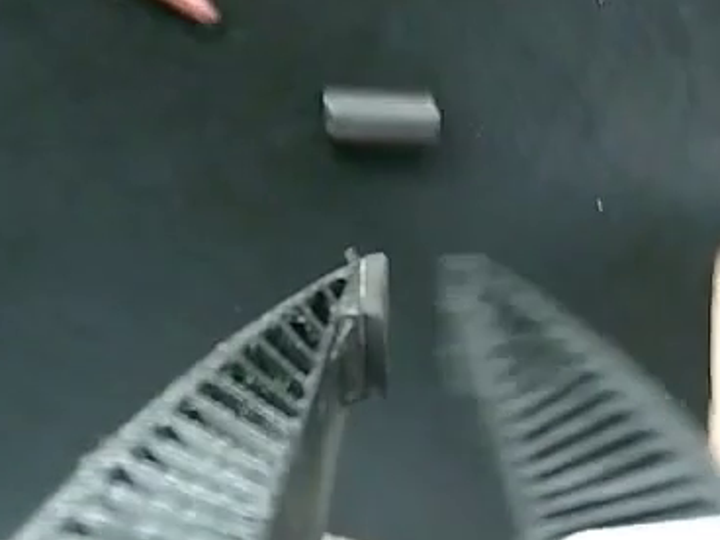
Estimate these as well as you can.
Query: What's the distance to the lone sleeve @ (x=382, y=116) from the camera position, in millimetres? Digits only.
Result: 292
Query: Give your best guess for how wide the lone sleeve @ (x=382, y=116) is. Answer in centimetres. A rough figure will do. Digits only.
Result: 2
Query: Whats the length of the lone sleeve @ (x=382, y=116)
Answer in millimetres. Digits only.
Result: 39
